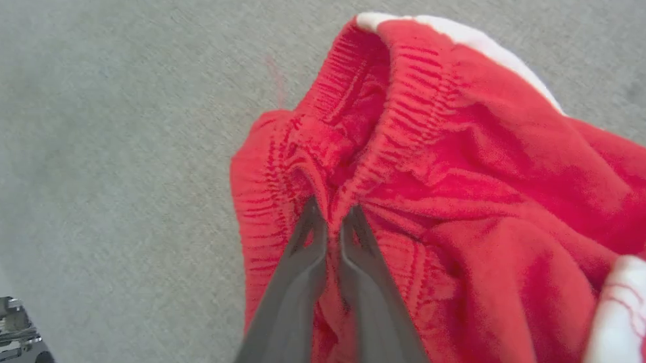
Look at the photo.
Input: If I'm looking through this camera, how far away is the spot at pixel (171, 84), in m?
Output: 0.169 m
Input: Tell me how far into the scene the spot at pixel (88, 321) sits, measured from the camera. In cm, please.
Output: 15.0 cm
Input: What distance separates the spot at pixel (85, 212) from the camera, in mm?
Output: 162 mm
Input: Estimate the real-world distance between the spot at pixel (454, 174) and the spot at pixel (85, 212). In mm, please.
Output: 174 mm
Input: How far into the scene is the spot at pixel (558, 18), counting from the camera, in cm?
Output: 15.1 cm
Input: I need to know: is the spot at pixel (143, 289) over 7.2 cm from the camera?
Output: Yes
